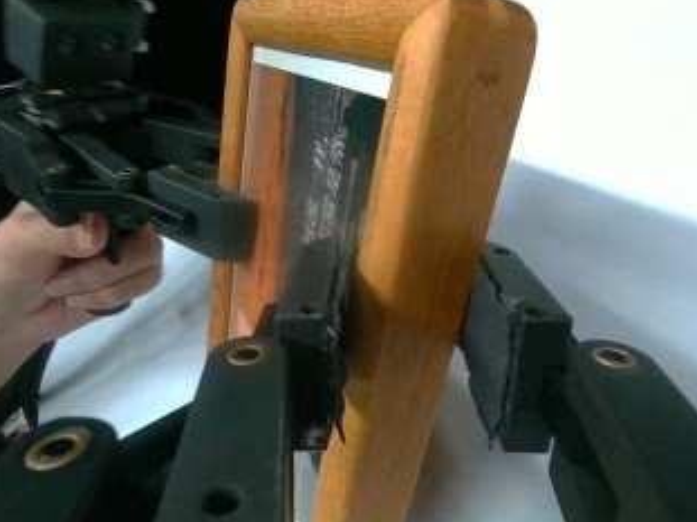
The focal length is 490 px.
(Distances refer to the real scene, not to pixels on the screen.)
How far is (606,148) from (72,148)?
21.6 centimetres

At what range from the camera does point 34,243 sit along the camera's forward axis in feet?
0.677

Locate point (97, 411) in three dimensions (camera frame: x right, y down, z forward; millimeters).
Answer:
(-152, 91, 297)

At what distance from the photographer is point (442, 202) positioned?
79mm

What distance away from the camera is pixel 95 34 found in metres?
0.199

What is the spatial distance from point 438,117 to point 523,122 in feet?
0.653

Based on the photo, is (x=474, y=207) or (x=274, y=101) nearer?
(x=474, y=207)

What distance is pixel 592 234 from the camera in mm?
188

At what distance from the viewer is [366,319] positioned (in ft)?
0.288

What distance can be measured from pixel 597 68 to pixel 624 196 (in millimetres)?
91

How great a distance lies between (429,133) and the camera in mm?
74

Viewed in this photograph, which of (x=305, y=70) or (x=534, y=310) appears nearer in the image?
(x=534, y=310)

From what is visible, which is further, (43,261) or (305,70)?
(43,261)

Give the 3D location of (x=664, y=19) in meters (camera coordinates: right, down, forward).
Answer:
(0.159, -0.122, 0.240)

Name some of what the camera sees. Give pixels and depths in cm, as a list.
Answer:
- rail (440, 191): 7.8 cm

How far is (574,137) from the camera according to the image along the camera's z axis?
0.224 meters

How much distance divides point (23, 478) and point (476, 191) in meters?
0.072

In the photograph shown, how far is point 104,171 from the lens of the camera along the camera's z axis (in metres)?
0.165
